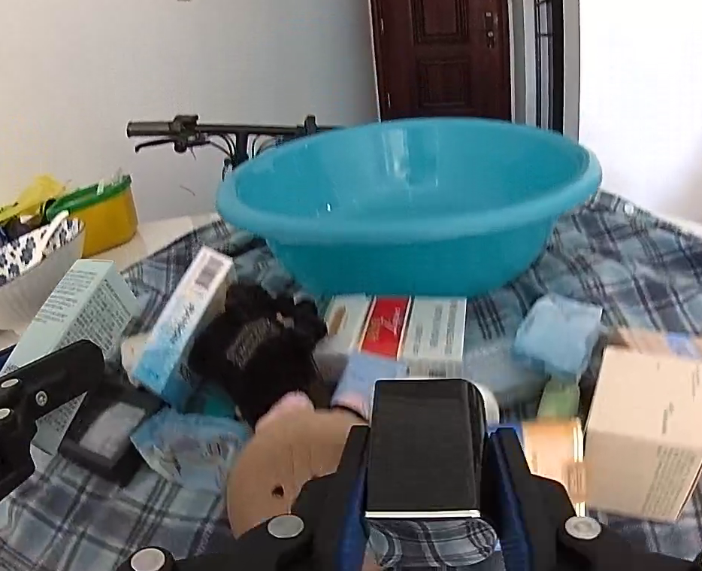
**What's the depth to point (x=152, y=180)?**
48.5 in

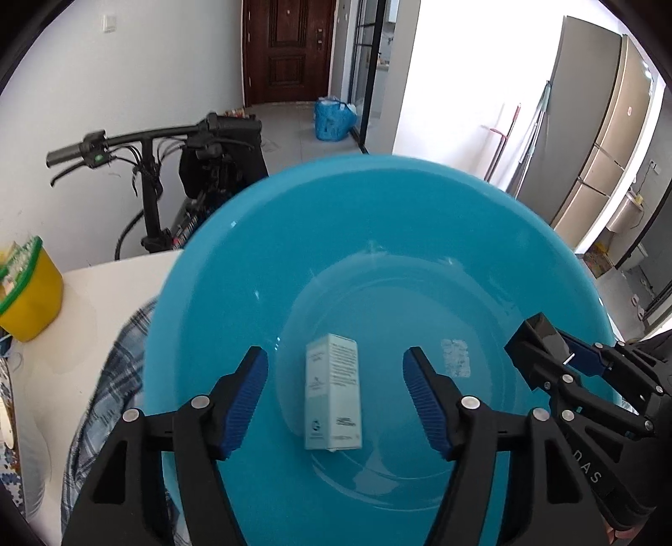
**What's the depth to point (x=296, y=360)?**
7.5 in

